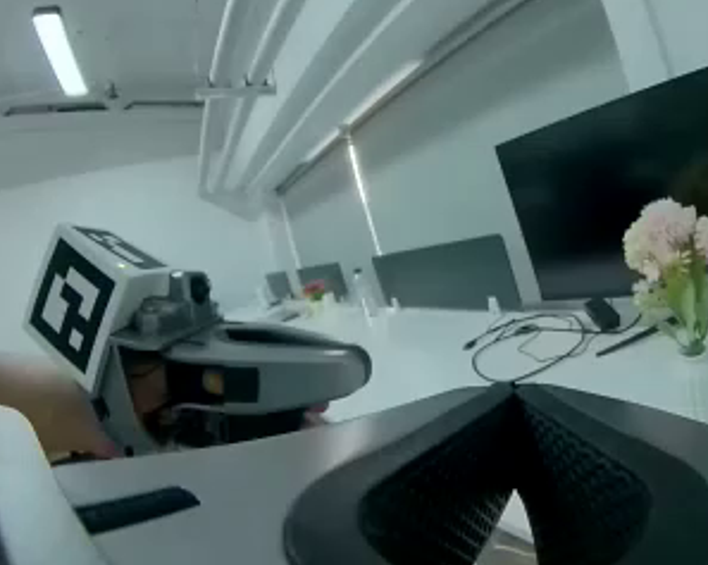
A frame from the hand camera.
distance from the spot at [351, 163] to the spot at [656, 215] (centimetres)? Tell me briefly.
The Euclidean distance from the spot at [351, 163] to the spot at [656, 215] measures 197.0 centimetres.
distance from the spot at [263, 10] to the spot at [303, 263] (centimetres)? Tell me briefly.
The Euclidean distance from the spot at [263, 10] to the spot at [303, 263] measures 219.6 centimetres.
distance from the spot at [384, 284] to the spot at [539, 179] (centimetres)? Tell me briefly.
The Euclidean distance from the spot at [384, 284] to the spot at [539, 179] measures 101.4 centimetres.
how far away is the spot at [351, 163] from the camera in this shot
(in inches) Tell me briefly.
The depth of the spot at [351, 163] is 82.9 inches.
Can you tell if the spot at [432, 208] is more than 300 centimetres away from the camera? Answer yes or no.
no
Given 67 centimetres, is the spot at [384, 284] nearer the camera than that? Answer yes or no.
no
